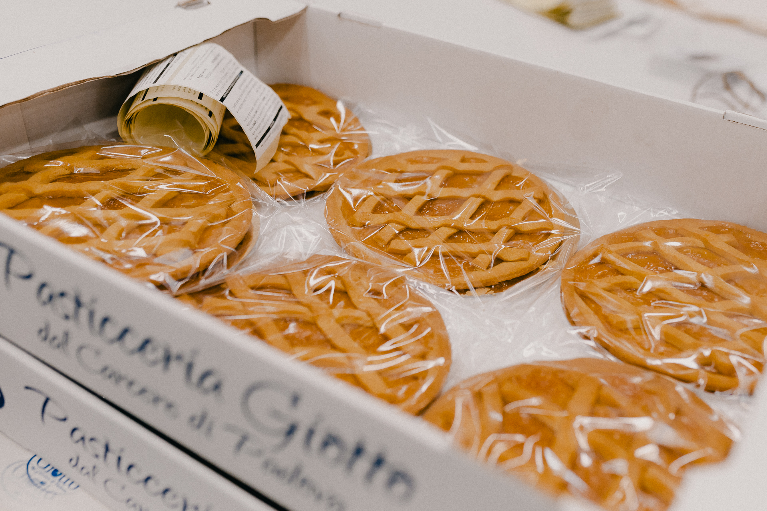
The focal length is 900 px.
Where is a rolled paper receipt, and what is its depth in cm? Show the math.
Location: (201, 104)
Opposite edges: (125, 101), (286, 109)
Apparent size = sqrt((286 - 125)^2 + (109 - 101)^2) = 161 px
True size ≈ 14.0 cm
Depth = focal length * true size / apparent size = 900 * 14.0 / 161 = 78.3 cm
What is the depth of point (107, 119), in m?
0.816
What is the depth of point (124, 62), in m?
0.745
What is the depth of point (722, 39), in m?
1.011
